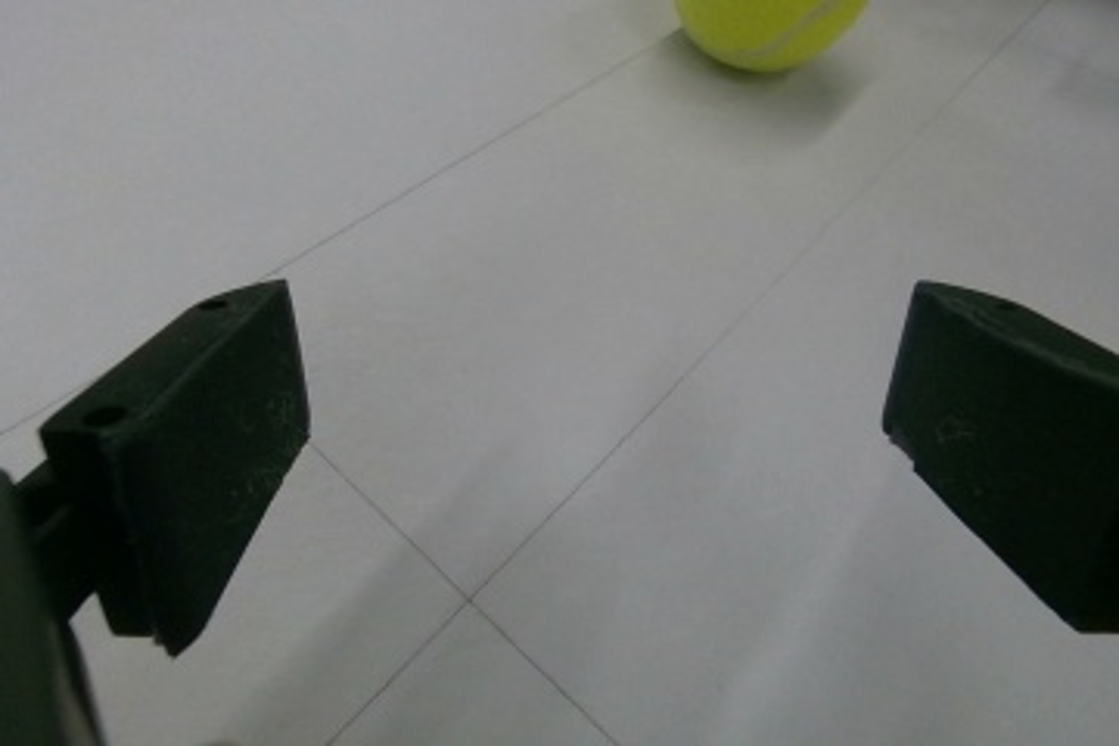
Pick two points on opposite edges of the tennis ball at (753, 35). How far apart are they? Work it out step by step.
Physical size: about 4.7 cm
Opposite edges: (691, 35), (840, 35)
Apparent size = 840 - 691 = 149 px
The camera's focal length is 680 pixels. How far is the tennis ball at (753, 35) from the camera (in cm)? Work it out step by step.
Distance from the camera = focal length * physical size / apparent size = 680 * 4.7 / 149 = 21.4 cm
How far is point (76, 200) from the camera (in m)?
0.175
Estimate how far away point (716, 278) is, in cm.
17.7
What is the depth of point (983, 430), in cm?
7.7
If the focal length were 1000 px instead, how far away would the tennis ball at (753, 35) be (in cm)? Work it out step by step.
Distance from the camera = focal length * physical size / apparent size = 1000 * 4.7 / 149 = 31.5 cm
